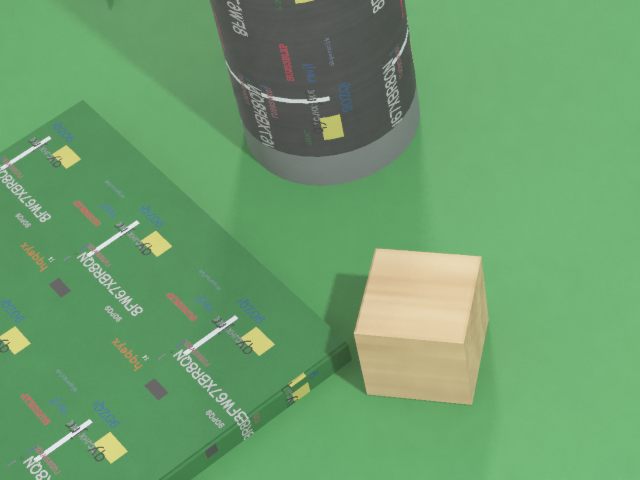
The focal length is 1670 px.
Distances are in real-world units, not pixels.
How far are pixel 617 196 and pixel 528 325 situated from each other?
0.199 ft

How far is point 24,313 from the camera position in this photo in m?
0.55

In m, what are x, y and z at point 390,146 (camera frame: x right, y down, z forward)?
(0.024, -0.032, 0.576)

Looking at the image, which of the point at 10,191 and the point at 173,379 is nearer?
the point at 173,379

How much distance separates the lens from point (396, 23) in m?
0.55

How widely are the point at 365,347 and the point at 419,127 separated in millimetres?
118

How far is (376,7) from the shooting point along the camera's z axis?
531mm

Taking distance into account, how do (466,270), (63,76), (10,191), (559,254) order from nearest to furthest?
(466,270) → (559,254) → (10,191) → (63,76)

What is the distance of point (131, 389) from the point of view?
20.61 inches

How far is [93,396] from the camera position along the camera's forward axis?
0.52 meters

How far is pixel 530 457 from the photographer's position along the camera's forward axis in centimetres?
49.7

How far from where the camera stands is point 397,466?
50.2 centimetres

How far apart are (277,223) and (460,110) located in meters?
0.08

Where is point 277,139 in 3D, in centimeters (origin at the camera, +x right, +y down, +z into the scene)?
(-1.4, -3.4, 56.8)

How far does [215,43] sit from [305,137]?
91mm

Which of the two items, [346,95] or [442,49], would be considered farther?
[442,49]

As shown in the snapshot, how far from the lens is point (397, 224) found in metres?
0.56
